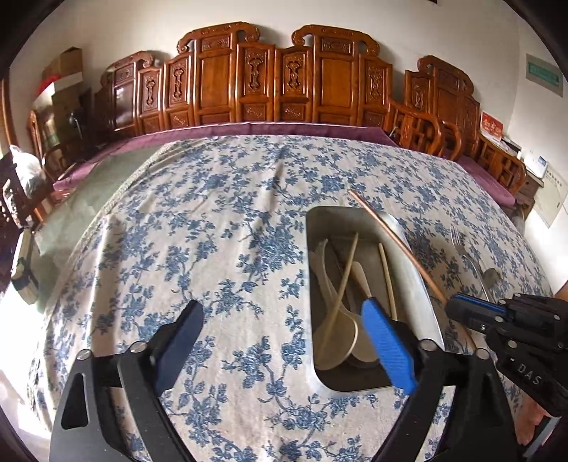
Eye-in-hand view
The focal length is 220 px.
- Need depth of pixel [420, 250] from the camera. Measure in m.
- About 0.291 m.
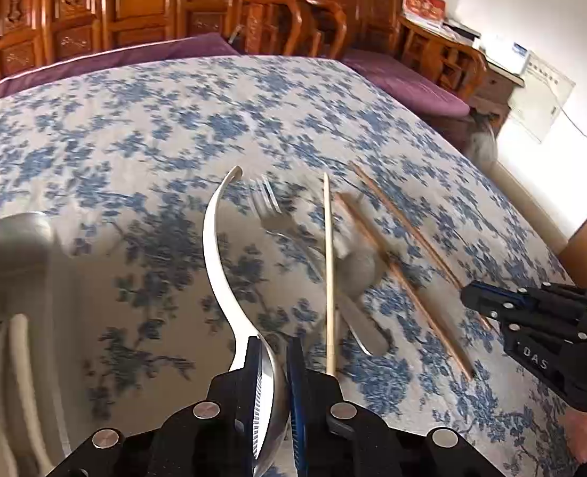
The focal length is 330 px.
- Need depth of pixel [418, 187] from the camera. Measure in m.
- About 0.367 m.
